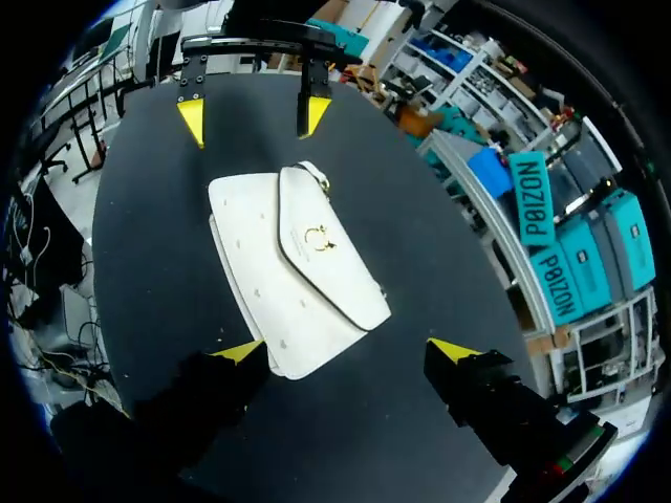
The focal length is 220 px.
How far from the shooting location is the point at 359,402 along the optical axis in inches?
8.28

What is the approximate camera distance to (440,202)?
1.504 feet

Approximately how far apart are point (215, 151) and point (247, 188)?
15.3cm

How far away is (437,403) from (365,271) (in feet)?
0.721

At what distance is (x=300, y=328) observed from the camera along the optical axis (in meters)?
0.169

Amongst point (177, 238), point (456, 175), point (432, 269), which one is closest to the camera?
point (177, 238)

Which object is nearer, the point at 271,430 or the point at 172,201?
the point at 271,430

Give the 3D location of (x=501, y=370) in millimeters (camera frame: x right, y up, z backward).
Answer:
(58, -42, -62)

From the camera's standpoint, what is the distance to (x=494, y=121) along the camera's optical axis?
1.695 m

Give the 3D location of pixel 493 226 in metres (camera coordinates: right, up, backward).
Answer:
(0.564, 0.131, -0.723)

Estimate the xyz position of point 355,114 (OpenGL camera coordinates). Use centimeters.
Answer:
(2.1, 37.7, -48.5)

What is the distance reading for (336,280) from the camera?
0.198m

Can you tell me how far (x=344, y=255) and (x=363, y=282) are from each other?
32 millimetres

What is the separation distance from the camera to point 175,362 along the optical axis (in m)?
0.150

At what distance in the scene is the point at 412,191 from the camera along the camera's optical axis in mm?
424

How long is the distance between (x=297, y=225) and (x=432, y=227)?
0.287 metres

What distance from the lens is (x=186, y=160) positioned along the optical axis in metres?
0.236

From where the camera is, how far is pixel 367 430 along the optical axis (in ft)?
0.649

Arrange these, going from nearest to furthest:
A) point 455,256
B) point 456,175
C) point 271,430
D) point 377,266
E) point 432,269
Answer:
1. point 271,430
2. point 377,266
3. point 432,269
4. point 455,256
5. point 456,175

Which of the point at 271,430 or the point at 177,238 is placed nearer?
the point at 271,430

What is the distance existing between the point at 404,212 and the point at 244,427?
0.391m

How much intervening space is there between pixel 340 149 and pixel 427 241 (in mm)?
235

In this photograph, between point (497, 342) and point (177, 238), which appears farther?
point (497, 342)
